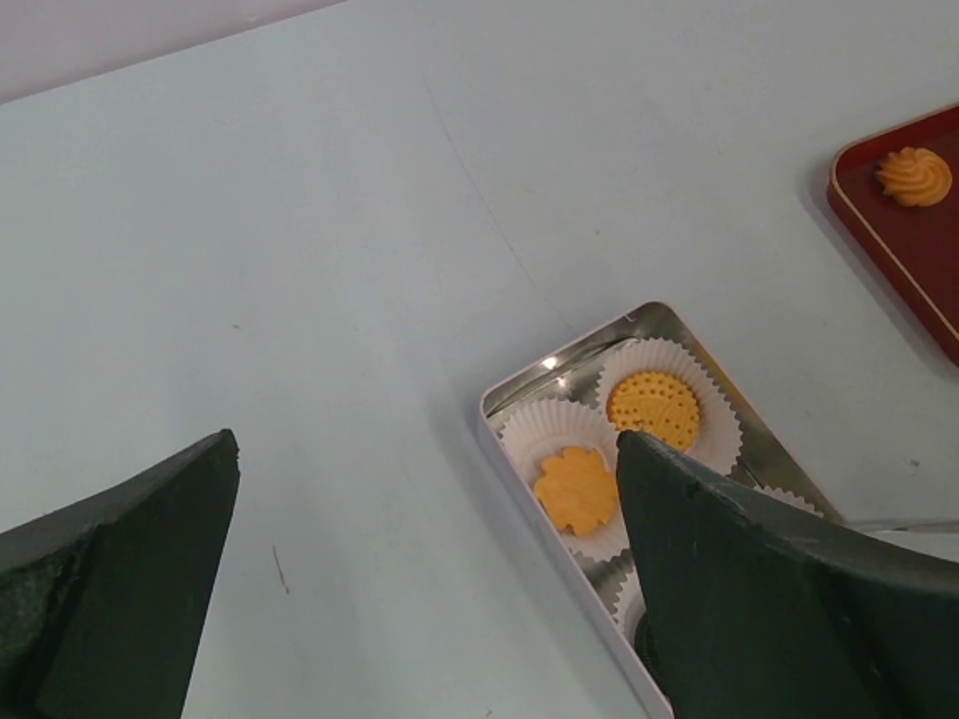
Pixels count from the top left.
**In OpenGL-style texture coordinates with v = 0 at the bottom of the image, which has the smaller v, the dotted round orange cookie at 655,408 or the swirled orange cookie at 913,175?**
The dotted round orange cookie

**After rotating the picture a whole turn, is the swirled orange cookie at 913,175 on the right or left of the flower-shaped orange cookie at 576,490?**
Right

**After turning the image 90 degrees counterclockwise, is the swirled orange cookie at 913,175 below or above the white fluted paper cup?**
Above

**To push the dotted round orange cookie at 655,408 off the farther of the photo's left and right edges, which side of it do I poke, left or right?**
Right

